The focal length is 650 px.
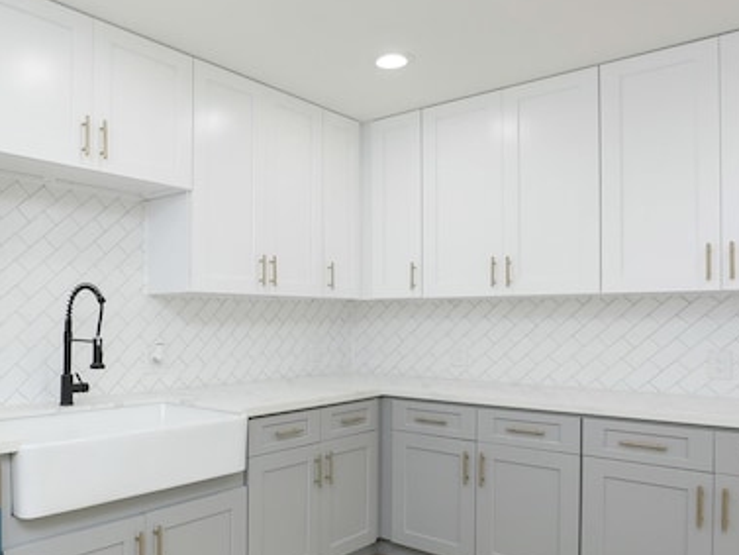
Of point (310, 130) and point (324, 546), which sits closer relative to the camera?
point (324, 546)

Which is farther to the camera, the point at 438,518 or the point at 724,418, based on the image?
the point at 438,518

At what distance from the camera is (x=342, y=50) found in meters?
2.86

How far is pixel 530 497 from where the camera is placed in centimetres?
293

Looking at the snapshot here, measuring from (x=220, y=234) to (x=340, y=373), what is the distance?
153 centimetres

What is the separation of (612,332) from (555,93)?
3.91 ft

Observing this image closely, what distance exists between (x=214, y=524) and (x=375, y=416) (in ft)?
3.75

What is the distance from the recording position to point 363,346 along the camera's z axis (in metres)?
4.27

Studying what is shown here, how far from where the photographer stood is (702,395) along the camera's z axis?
10.3ft

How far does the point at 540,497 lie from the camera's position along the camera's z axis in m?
2.91

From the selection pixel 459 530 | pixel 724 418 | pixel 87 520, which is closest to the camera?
pixel 87 520

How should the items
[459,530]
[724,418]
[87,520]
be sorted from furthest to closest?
[459,530], [724,418], [87,520]

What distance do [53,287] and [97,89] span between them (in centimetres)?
83

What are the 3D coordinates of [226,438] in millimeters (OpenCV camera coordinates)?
(-546, 612, 2388)

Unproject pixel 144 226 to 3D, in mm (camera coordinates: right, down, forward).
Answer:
(-1070, -243, 2976)

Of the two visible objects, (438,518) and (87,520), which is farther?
(438,518)

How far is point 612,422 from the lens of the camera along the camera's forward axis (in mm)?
2779

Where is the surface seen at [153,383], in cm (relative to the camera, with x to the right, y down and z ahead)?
(-103, 51, 297)

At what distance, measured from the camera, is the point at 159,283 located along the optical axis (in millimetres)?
2923

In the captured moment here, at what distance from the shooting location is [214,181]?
9.57ft

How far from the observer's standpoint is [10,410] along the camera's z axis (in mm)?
2287

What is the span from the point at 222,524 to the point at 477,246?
6.19 feet

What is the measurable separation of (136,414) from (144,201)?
40.0 inches
